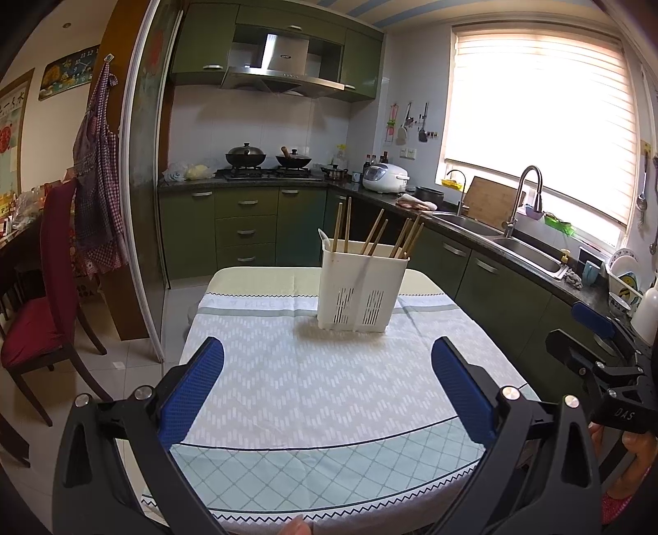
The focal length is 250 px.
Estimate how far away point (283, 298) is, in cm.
54.7
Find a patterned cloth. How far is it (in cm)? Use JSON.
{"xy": [312, 390], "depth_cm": 33.7}
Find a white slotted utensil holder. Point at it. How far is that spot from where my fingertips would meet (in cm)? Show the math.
Where the fingertips would meet: pixel (326, 336), depth ≈ 13.1 cm
White slotted utensil holder: pixel (362, 290), depth ≈ 42.6 cm
Ahead = object depth - fingertip depth = 42.6 - 13.1 = 29.5 cm
Right of the fingertips ≈ 6.1 cm
Down from the fingertips ≈ -0.1 cm
Straight-line distance = √(ahead² + right² + down²) = √(29.5² + 6.1² + (-0.1)²) = 30.1 cm
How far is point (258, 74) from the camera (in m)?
1.373
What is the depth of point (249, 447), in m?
0.240
